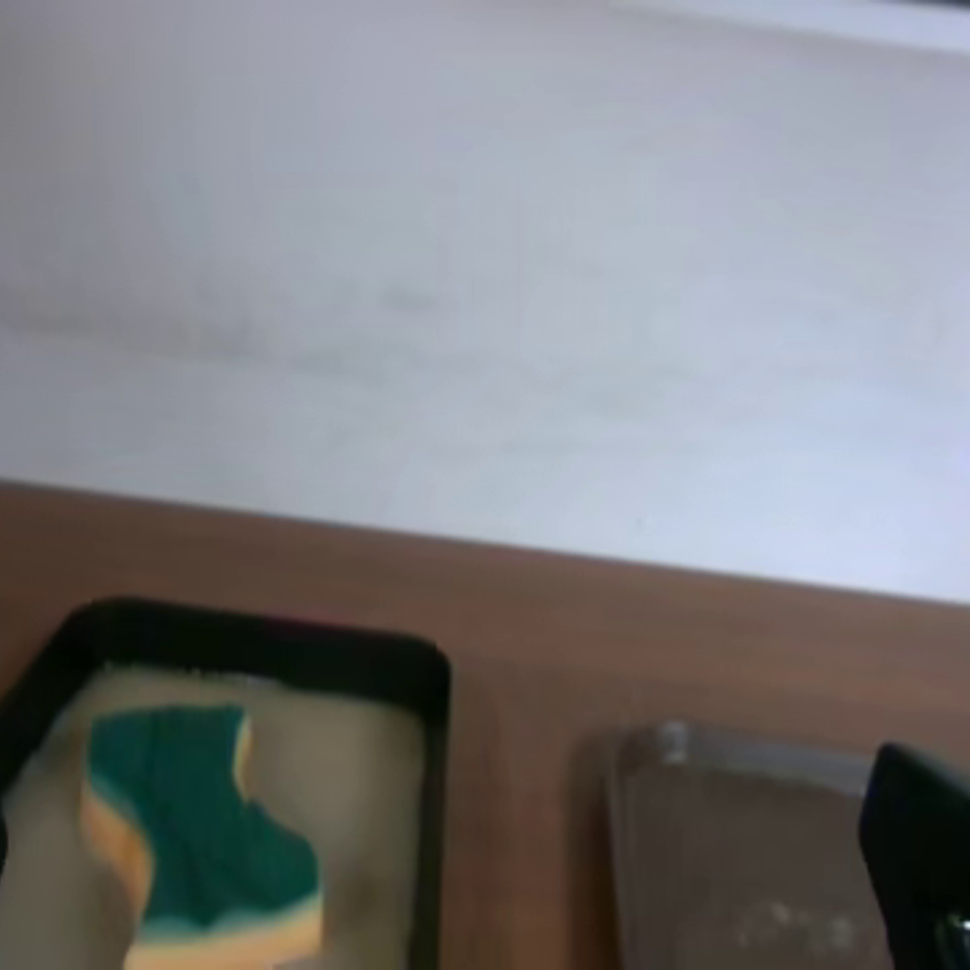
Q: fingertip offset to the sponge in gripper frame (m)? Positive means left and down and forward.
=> 0.079, 0.181, 0.144
